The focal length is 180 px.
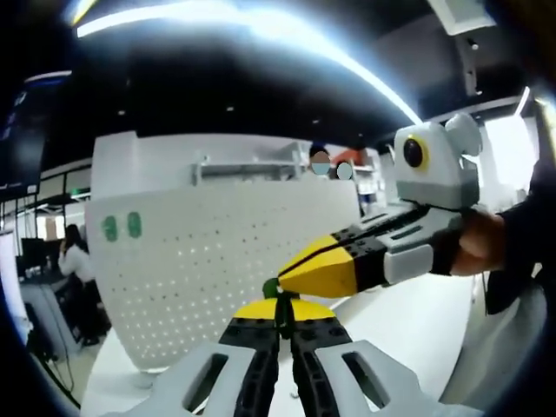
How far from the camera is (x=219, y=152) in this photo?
2.756 meters

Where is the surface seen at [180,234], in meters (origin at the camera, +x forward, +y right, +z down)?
(0.292, -0.179, 0.041)

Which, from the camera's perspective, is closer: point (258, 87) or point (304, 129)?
point (258, 87)

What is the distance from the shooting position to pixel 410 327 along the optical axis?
27.2cm

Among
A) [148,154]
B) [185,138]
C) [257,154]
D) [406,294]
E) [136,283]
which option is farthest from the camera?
[257,154]

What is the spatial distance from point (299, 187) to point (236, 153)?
108.42 inches

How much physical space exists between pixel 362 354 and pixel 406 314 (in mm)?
449

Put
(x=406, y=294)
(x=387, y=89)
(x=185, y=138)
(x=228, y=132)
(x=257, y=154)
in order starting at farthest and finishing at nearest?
(x=257, y=154)
(x=228, y=132)
(x=185, y=138)
(x=387, y=89)
(x=406, y=294)

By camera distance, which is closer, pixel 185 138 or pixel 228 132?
pixel 185 138

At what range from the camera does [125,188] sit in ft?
6.064

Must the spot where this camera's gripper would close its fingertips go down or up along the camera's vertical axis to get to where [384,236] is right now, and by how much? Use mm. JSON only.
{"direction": "up", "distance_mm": 35}

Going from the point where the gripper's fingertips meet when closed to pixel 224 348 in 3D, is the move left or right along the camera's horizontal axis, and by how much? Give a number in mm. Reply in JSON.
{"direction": "left", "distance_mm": 18}

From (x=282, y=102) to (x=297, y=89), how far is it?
32.2 centimetres

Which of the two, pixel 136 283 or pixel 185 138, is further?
pixel 185 138

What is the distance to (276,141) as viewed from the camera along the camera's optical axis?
3345mm

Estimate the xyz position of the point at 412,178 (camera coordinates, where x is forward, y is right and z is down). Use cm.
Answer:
(11.9, 10.5, -2.7)

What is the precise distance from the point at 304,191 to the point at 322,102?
9.415 feet

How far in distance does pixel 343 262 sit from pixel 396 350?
33.3cm

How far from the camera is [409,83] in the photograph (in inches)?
84.41

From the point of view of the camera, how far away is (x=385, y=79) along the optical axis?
83.81 inches

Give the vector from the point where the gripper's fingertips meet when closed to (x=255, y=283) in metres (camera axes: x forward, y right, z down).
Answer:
(0.235, -0.050, 0.098)

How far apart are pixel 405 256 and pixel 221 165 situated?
238.9 centimetres

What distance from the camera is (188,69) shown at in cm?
142.0

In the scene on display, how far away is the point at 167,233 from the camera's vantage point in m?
0.279

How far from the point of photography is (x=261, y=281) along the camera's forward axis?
366 millimetres

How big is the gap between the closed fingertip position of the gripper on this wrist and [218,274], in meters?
0.239

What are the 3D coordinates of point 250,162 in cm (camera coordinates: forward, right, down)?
(242.4, -41.5, -67.9)
